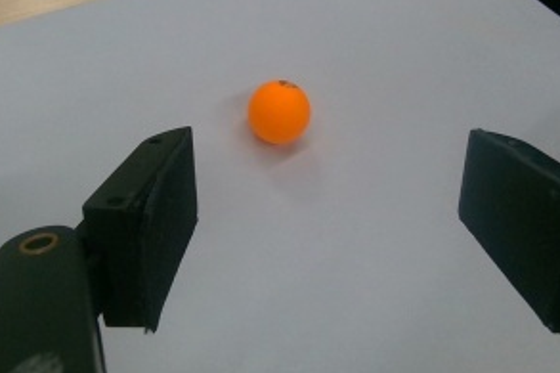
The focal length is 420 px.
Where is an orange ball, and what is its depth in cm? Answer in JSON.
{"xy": [280, 109], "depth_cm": 25.1}
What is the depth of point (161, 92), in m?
0.278
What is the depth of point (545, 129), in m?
0.358
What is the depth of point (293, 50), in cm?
33.2
